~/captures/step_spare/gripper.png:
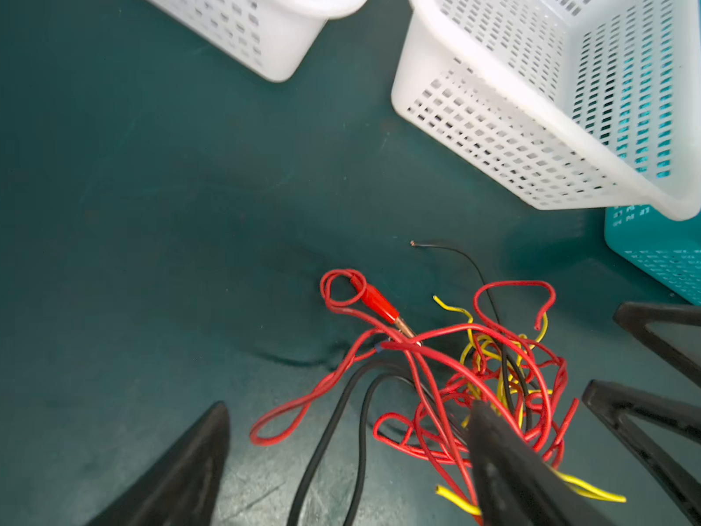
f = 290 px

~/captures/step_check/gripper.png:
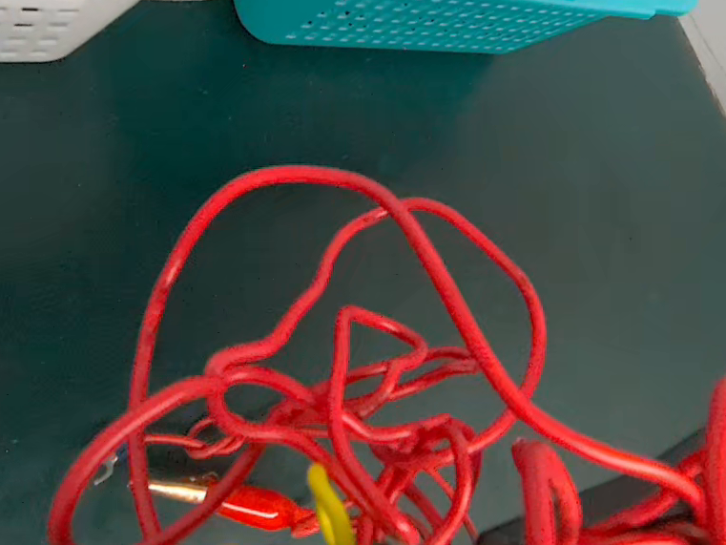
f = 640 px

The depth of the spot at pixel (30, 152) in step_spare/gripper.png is 6.7 inches.
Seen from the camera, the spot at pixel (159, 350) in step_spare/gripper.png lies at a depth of 7.0 inches.
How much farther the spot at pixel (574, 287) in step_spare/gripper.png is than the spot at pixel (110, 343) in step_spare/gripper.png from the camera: 5.4 inches.
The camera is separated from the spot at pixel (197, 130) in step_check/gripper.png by 10.6 inches.
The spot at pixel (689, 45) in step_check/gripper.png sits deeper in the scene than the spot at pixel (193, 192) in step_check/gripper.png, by 11.8 inches.
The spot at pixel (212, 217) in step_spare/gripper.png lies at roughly 7.9 inches from the camera.
